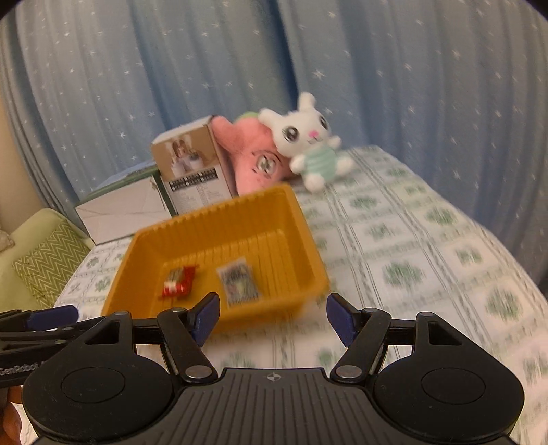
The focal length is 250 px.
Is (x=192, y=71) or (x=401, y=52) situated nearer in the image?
(x=401, y=52)

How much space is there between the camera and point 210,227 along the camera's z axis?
394 mm

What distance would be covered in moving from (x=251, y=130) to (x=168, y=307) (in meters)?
0.365

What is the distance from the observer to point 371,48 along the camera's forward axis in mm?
506

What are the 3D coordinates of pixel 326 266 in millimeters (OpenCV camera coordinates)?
(69, 38, 324)

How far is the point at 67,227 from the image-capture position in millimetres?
1006

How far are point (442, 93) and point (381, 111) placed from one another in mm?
201

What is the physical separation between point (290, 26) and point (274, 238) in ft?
1.717

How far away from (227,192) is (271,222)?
0.175 metres

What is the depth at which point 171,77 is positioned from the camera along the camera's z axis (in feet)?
2.187

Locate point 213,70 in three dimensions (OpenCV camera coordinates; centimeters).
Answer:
(-17.7, -49.2, 62.7)

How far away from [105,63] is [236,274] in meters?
0.909

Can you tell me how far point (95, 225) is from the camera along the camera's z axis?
0.538m

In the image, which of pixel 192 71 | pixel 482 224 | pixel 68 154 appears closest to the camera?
pixel 192 71

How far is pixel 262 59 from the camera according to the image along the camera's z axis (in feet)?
1.723

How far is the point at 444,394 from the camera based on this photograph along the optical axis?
0.135 ft

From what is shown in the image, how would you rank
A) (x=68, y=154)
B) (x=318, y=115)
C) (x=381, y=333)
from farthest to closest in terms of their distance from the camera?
(x=68, y=154), (x=318, y=115), (x=381, y=333)

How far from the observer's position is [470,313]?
8.07 inches

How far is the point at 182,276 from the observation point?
0.335 m

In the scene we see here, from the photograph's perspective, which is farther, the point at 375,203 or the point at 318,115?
the point at 318,115

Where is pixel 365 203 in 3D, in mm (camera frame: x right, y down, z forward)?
(156, -57, 414)

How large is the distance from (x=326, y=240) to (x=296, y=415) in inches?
12.97

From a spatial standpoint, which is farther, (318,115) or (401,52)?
(401,52)
